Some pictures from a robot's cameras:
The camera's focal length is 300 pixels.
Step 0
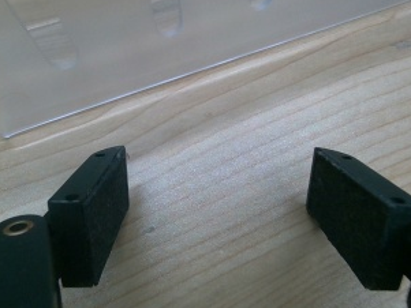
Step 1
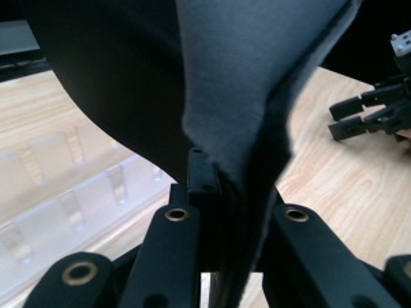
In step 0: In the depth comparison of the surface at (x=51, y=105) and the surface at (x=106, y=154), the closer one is the surface at (x=106, y=154).
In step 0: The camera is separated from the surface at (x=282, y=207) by 150 millimetres.
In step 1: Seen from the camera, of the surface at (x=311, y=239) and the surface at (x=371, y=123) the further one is the surface at (x=371, y=123).
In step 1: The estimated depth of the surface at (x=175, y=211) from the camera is 76 millimetres.
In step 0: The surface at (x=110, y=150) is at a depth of 110 millimetres.
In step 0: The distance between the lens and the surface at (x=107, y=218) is 86 millimetres.
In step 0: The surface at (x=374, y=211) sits 83 millimetres from the camera.
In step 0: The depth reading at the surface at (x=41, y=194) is 145 millimetres.
